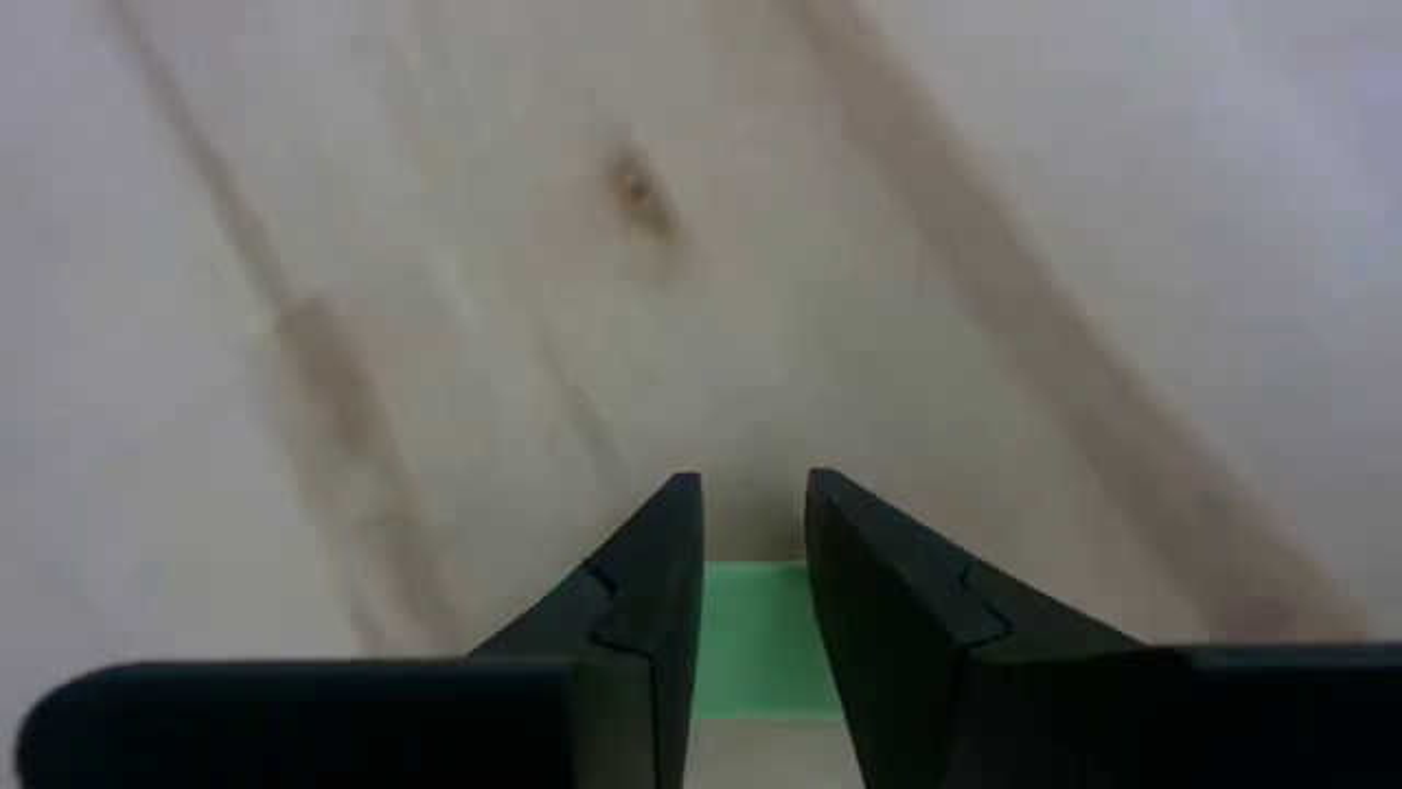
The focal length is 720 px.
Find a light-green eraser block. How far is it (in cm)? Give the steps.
Location: (754, 636)
Edges: (767, 562), (767, 717)
Size in pixels = 717 - 562 = 155 px
Actual size ~ 2.2 cm
Depth = focal length * actual size / size in pixels = 720 * 2.2 / 155 = 10.2 cm
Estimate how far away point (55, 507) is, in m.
0.127
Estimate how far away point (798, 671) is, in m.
0.099
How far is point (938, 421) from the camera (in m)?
0.095
